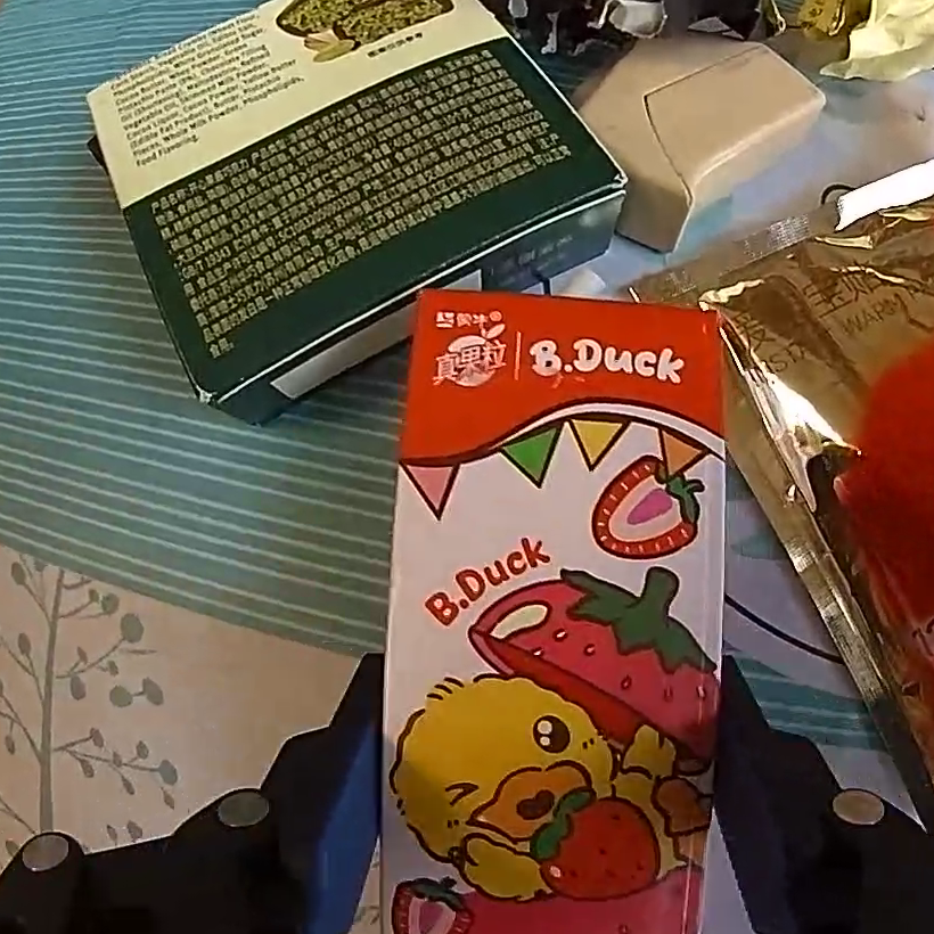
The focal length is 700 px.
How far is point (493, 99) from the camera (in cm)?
11.6
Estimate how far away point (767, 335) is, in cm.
14.1
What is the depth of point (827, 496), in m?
0.134
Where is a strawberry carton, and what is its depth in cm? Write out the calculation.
Pixel: (557, 578)
Edge pixels: (387, 684), (718, 700)
Span in the image = √((718 − 387)² + (700 − 684)²) = 331 px
Physical span ≈ 4.8 cm
Depth = focal length × physical span / span in the image = 700 × 4.8 / 331 = 10.2 cm
